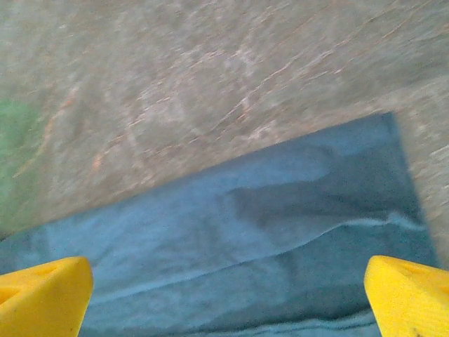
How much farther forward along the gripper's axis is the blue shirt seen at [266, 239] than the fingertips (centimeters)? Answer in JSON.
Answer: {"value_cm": 10}
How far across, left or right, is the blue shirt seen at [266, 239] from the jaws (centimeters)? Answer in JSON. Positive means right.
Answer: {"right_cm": 3}
